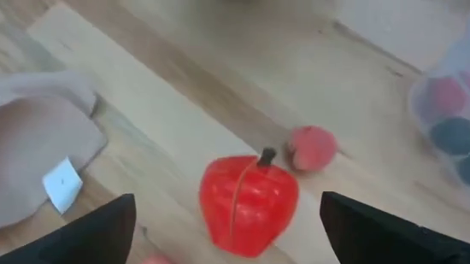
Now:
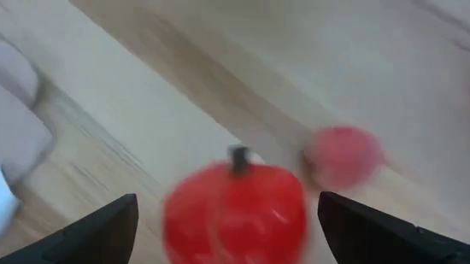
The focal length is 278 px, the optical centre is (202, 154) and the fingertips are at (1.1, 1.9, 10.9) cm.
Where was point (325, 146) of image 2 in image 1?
[299, 140]
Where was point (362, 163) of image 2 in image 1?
[326, 153]
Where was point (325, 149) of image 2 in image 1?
[299, 143]
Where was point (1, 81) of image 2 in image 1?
[68, 98]
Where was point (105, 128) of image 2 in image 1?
[144, 132]
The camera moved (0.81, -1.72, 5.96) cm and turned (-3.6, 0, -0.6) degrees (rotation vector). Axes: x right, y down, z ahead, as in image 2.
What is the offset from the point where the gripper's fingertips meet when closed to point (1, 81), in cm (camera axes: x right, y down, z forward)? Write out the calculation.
Same point in image 1: (68, 98)
Lens distortion: small
With the camera's turn undone = (68, 98) rotated by (3.6, 0, 0.6) degrees = (67, 78)
Shift in x = 67 - 1 = 66 px
Pixels from centre = 67 - 202 = -135 px
Depth = (focal length · move right - pixels from centre · move ahead) / shift = (278 · 0.81 - (-135) · 5.96) / 66 = (225.18 - (-804.6)) / 66 = 1029.78 / 66 = 15.6 cm
Right of the camera ≈ -11.4 cm
Down from the camera ≈ -4.2 cm
From the fingertips = (right, down, depth) - fingertips = (-11.4, -4.2, 15.6) - (1.1, 1.9, 10.9) = (-12.5, -6.1, 4.7) cm
Between the fingers? no
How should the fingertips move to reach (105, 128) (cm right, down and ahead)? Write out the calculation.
Same point in image 1: (144, 132)
Lens distortion: small
With the camera's turn undone = (144, 132) rotated by (3.6, 0, 0.6) degrees = (144, 114)
Shift in x = 144 - 105 = 39 px
Pixels from centre = 144 - 202 = -58 px
Depth = (focal length · move right - pixels from centre · move ahead) / shift = (278 · 0.81 - (-58) · 5.96) / 39 = (225.18 - (-345.68)) / 39 = 570.86 / 39 = 14.6 cm
Right of the camera = (x - centre x) · depth / focal length = (105 - 202) · 14.6 / 278 = -5.1 cm
Down from the camera = (y - centre y) · depth / focal length = (128 - 154) · 14.6 / 278 = -1.4 cm
From the fingertips = (right, down, depth) - fingertips = (-5.1, -1.4, 14.6) - (1.1, 1.9, 10.9) = (-6.2, -3.3, 3.7) cm
Between the fingers? no
